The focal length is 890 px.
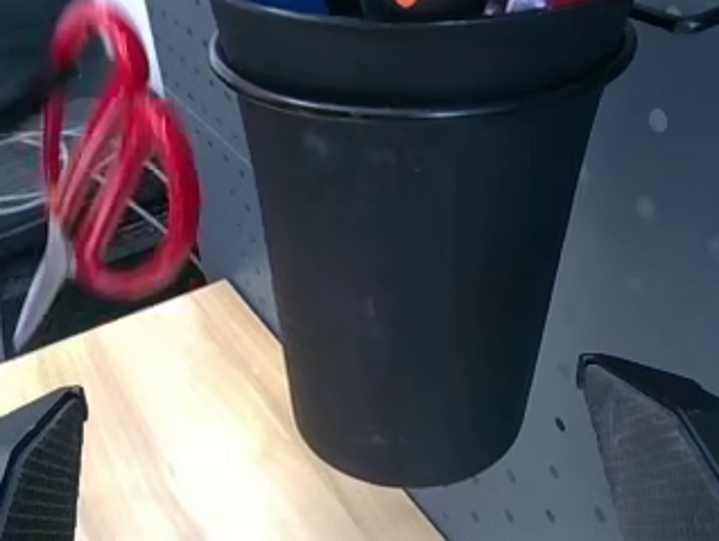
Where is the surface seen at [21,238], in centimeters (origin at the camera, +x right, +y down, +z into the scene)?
(-31.7, -3.0, 81.7)

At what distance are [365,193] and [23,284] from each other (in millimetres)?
736

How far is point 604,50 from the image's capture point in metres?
0.156

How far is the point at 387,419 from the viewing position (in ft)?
0.618

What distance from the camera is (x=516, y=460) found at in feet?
1.098

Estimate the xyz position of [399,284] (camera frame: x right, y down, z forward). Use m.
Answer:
(0.007, 0.003, 0.169)

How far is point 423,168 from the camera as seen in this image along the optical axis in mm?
155

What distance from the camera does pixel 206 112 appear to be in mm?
547

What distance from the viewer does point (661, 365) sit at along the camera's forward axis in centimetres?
24.9

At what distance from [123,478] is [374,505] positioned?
0.138 m

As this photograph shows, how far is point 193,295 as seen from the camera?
0.603 m

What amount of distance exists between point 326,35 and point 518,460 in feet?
0.736

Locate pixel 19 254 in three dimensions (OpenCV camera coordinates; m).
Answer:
(-0.320, -0.015, 0.819)

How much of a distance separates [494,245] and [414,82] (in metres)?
0.036

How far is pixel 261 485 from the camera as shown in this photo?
0.457 m

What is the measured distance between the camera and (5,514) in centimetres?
9.1
